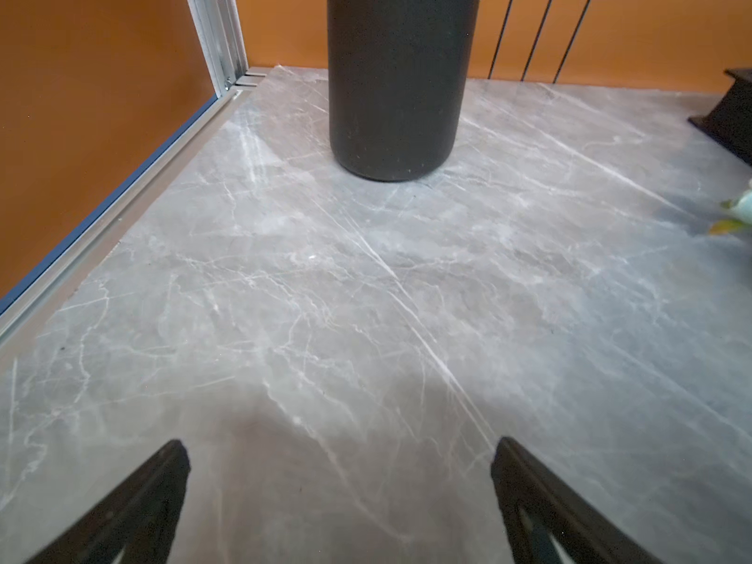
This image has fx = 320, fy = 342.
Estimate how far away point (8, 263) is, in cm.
23.8
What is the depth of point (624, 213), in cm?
21.3
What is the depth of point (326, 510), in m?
0.12
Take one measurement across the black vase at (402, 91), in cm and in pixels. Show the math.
Physical size: about 9.1 cm
Opposite edges: (328, 91), (463, 91)
Size in the image = 463 - 328 = 135 px
